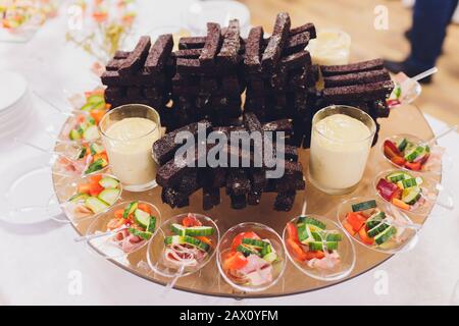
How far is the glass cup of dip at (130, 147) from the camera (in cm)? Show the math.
Endpoints: (131, 103), (131, 191)
True size ≈ 11.2 cm
Size in pixels = 191 − 103 = 88 px
Focal length ≈ 460 px
Distance = focal length × true size / size in pixels = 460 × 11.2 / 88 = 58.5 cm
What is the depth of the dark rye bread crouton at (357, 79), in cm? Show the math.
Endpoints: (324, 82), (389, 74)
True size ≈ 8.6 cm
Size in pixels = √((389 − 324)² + (82 − 74)²) = 65 px
Distance = focal length × true size / size in pixels = 460 × 8.6 / 65 = 60.9 cm
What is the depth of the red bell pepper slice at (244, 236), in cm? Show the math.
Endpoints: (230, 247), (258, 235)
True size ≈ 3.3 cm
Size in pixels = √((258 − 230)² + (247 − 235)²) = 30 px
Distance = focal length × true size / size in pixels = 460 × 3.3 / 30 = 50.6 cm
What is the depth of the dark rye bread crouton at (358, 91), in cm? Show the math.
Endpoints: (322, 97), (393, 88)
True size ≈ 9.1 cm
Size in pixels = √((393 − 322)² + (97 − 88)²) = 72 px
Distance = focal length × true size / size in pixels = 460 × 9.1 / 72 = 58.1 cm
